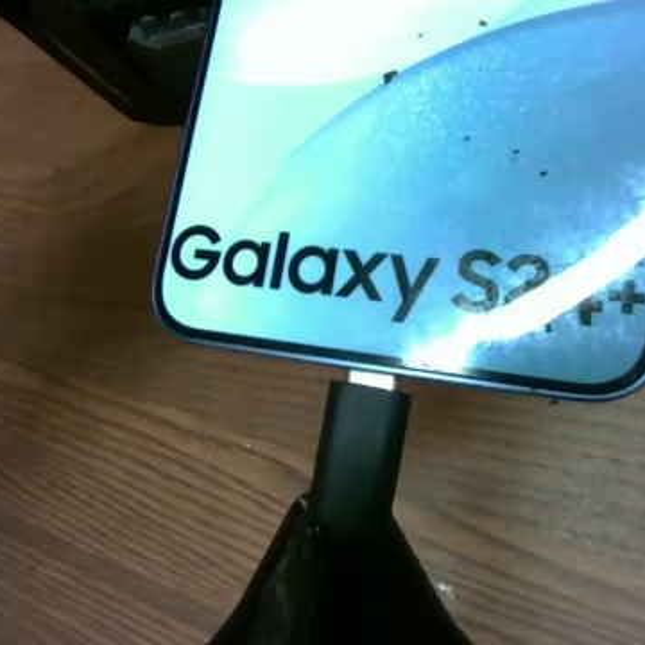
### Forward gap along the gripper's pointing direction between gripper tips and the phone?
0.8 cm

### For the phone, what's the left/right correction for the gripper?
0.9 cm to the right

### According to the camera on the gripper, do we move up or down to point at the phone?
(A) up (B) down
A

